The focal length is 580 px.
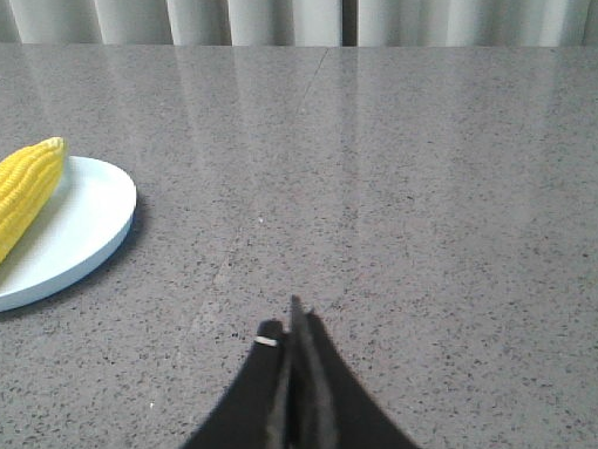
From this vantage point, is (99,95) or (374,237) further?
(99,95)

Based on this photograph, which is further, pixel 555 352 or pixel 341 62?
pixel 341 62

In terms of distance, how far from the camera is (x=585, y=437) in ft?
0.916

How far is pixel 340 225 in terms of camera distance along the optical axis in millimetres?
427

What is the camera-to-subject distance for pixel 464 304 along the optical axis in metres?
0.354

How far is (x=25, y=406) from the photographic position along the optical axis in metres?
0.307

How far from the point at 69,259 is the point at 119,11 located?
517 millimetres

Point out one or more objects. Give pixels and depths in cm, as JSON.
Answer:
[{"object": "plate", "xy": [88, 225], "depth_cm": 43.7}]

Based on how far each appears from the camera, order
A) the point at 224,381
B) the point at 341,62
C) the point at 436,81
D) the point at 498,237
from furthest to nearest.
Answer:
1. the point at 341,62
2. the point at 436,81
3. the point at 498,237
4. the point at 224,381

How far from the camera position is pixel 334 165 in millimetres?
499

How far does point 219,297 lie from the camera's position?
36.8cm

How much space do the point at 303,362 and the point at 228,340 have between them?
25.3 cm

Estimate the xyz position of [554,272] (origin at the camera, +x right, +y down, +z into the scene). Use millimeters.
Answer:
(161, 30, 374)

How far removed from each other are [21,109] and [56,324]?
38.0 centimetres

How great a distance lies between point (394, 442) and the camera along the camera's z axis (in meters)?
0.073

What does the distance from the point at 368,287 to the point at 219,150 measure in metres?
0.231

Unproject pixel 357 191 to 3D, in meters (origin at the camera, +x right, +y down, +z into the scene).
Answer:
(0.047, -0.026, 0.463)

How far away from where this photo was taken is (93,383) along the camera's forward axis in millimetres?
317
